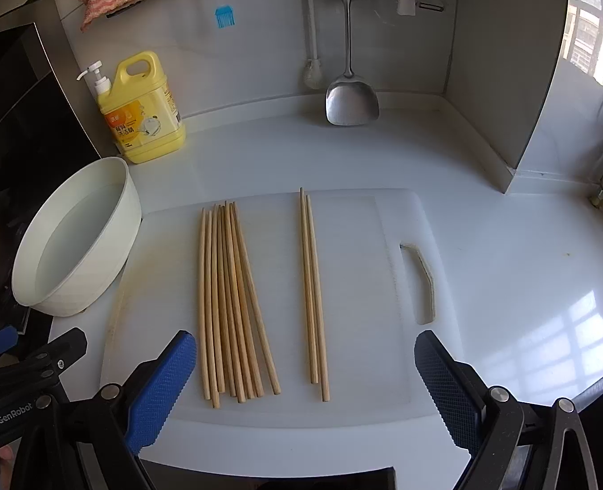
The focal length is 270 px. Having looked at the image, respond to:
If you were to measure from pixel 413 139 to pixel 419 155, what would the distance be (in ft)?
0.16

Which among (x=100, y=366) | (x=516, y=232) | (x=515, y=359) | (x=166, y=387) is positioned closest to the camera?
(x=166, y=387)

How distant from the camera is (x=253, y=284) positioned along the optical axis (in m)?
0.28

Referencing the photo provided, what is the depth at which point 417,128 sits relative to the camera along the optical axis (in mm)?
456

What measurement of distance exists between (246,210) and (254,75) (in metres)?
0.30

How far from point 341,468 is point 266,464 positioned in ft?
0.22

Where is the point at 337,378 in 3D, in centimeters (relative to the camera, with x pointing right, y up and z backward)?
(3.2, -11.7, -22.0)

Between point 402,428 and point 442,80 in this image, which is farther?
point 442,80

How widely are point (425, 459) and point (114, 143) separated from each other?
0.78 m

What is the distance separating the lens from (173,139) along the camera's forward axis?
46.7 centimetres

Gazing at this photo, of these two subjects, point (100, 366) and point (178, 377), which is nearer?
point (178, 377)

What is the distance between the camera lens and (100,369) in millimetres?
246

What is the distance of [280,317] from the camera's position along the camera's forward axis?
25.9cm

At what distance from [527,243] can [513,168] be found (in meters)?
0.12

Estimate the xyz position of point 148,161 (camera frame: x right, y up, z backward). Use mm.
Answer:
(-316, 180, -489)

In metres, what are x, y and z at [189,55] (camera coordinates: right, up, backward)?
(-0.212, 0.365, -0.397)

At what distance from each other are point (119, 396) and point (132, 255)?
1.072 ft

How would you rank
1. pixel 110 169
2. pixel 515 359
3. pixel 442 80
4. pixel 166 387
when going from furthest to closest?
1. pixel 442 80
2. pixel 110 169
3. pixel 515 359
4. pixel 166 387

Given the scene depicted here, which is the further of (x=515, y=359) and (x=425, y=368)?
(x=515, y=359)

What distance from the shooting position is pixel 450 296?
0.843ft

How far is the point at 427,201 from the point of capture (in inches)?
13.61

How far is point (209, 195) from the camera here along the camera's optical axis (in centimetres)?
38.8

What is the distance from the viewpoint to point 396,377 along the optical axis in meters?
0.21
